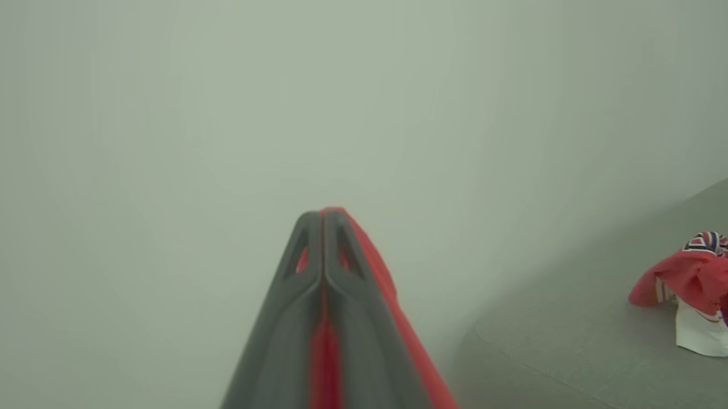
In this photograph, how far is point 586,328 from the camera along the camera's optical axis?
58.7 cm

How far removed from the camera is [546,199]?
903 millimetres

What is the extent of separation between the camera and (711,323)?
0.473 metres

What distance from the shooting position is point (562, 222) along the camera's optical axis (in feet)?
3.090

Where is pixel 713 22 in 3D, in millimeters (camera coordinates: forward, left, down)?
(1144, -1050, -547)

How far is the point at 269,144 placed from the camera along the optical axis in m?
0.577

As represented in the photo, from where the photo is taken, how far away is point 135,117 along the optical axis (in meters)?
0.481

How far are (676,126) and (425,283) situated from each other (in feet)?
3.118

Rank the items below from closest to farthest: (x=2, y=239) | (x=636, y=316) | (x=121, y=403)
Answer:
(x=2, y=239), (x=121, y=403), (x=636, y=316)

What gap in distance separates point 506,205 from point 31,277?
84.7 cm

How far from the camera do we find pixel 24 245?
435mm

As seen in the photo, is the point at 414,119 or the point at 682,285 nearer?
the point at 682,285

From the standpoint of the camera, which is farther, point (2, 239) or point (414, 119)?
point (414, 119)

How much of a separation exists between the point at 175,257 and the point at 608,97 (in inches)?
40.32

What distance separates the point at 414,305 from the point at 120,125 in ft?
1.961

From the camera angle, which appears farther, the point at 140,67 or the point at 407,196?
the point at 407,196

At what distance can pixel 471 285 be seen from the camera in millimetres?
831

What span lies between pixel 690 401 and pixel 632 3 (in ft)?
3.034

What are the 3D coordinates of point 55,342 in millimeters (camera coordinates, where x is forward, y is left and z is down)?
(465, 415, 188)

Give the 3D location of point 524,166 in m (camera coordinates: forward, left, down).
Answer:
(0.856, -0.352, -0.084)

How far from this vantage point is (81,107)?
448mm

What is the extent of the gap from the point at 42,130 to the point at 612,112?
1.163m

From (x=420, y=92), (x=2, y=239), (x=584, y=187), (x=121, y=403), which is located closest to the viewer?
(x=2, y=239)
